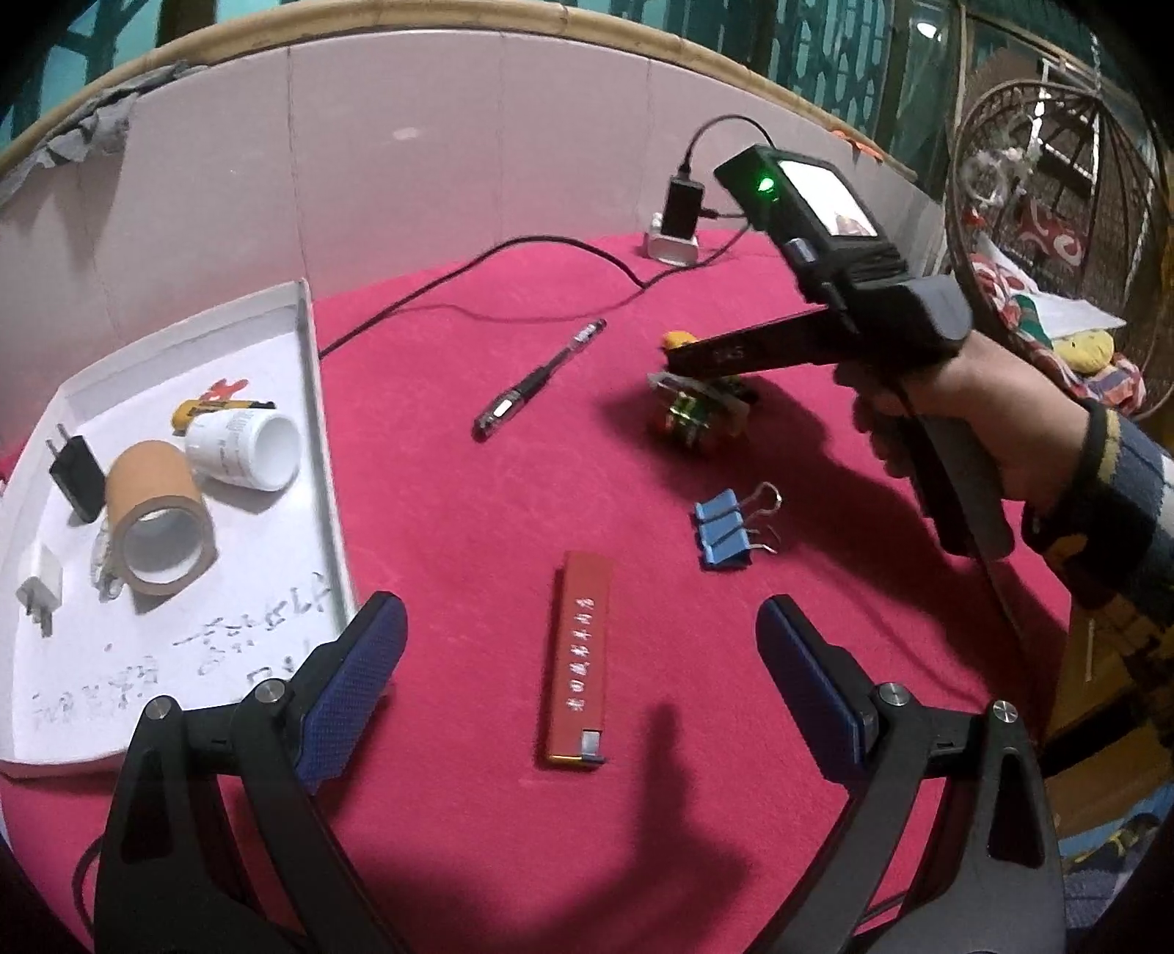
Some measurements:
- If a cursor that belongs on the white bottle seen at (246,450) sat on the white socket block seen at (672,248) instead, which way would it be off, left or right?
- right
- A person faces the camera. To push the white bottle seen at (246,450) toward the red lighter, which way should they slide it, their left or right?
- left
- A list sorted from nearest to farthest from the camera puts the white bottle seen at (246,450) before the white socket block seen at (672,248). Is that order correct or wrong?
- correct
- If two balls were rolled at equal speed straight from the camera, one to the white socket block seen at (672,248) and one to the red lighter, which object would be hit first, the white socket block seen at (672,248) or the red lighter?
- the red lighter
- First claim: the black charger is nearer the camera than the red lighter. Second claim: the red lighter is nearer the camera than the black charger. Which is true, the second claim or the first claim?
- the second claim
